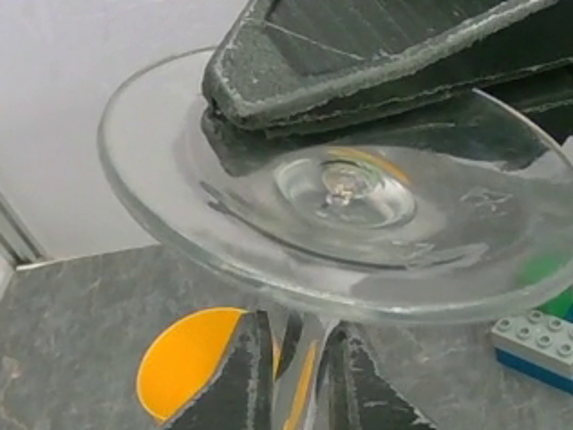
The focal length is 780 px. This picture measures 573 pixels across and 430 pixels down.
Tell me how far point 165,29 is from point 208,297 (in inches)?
9.62

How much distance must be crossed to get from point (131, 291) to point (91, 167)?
13.9 cm

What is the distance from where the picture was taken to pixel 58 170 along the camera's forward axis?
2.713ft

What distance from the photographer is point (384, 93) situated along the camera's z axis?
122mm

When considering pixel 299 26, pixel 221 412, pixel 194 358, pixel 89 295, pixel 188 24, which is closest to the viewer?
pixel 221 412

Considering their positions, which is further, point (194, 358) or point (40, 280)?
point (40, 280)

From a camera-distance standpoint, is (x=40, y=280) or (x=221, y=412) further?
(x=40, y=280)

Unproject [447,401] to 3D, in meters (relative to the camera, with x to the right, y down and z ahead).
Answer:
(0.119, 0.138, 0.569)

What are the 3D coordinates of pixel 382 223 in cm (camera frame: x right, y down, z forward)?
(1.4, 0.1, 11.2)

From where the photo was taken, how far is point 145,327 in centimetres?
73.2

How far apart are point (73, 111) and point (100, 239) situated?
6.97 inches

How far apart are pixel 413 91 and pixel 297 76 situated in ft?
0.067

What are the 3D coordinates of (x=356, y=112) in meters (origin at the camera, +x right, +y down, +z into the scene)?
(0.011, -0.016, 0.121)

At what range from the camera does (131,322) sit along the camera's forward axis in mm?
744

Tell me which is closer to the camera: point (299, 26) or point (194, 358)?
point (299, 26)

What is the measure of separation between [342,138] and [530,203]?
0.101 feet

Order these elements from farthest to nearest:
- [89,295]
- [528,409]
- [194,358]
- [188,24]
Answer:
[89,295]
[188,24]
[528,409]
[194,358]

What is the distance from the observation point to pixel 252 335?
12.8 cm

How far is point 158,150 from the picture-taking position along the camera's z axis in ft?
0.357

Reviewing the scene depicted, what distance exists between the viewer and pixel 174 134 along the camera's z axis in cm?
11.3

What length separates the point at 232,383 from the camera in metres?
0.107

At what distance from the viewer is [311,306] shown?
99mm
